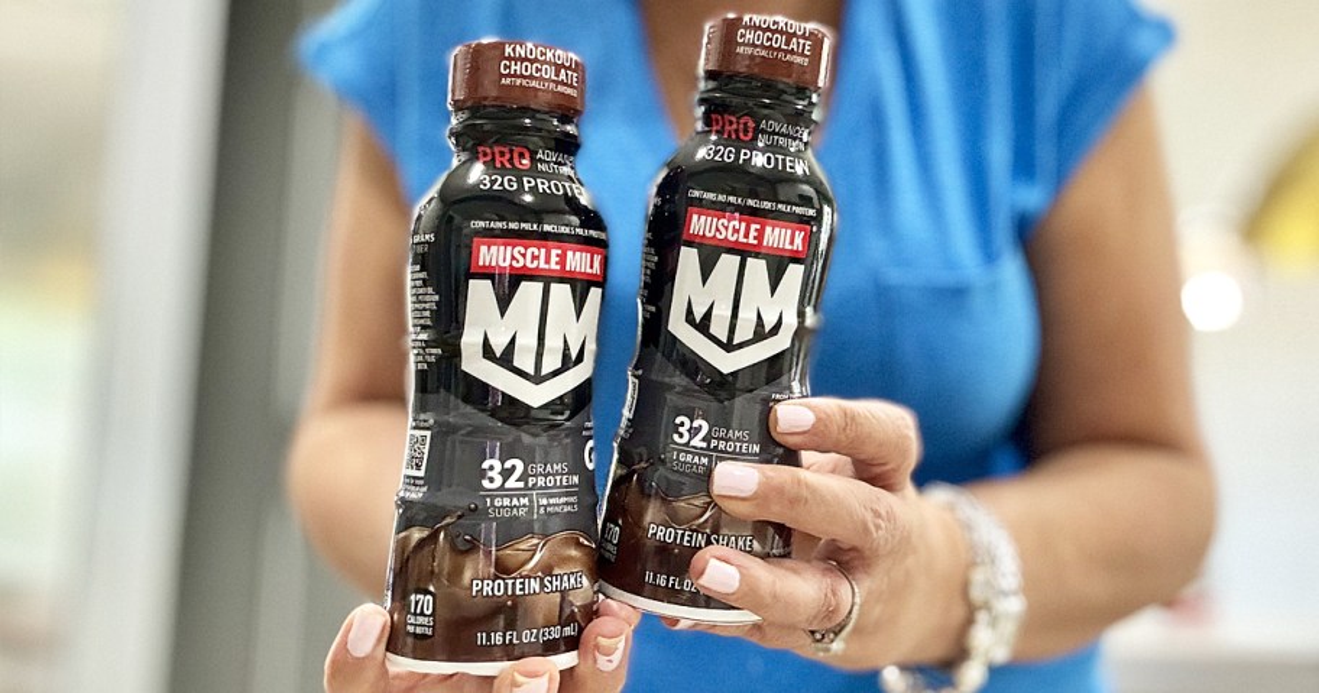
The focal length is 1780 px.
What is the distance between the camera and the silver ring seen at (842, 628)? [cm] ~55.7 centimetres.
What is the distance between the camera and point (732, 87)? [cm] ~53.3 centimetres.
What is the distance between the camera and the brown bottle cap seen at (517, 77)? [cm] ~51.7 centimetres.
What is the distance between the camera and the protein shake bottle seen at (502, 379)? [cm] ~52.1 centimetres.
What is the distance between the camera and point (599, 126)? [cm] ~68.6 centimetres.
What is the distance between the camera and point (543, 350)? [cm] ~52.2 centimetres.
